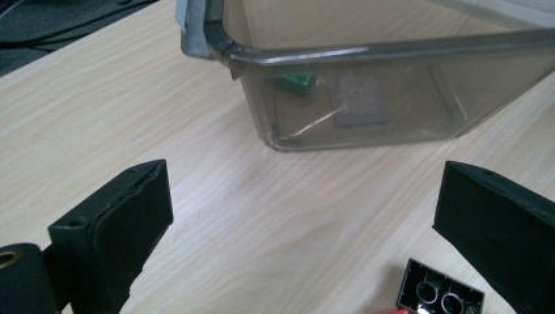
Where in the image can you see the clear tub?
[367,85]

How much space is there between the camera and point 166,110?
0.288m

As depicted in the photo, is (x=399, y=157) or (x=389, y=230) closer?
(x=389, y=230)

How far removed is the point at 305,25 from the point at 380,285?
0.823 ft

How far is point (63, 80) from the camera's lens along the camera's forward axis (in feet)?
1.031

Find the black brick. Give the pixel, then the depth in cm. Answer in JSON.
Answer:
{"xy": [440, 298], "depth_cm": 18.1}

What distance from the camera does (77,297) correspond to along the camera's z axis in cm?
6.1

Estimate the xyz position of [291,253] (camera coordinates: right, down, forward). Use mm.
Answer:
(11, 74, 219)

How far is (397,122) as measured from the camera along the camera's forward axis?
21.6cm

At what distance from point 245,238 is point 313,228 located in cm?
5.5

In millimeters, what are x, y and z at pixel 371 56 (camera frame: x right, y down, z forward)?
(45, -49, 137)

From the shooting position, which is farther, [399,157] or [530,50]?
[399,157]

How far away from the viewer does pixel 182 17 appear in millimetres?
162

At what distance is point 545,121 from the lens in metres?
0.266

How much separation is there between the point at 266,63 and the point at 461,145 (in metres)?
0.213

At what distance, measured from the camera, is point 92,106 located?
295 mm

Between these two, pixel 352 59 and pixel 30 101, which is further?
pixel 30 101

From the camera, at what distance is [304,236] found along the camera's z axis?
22.5cm

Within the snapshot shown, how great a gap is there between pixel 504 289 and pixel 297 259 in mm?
160
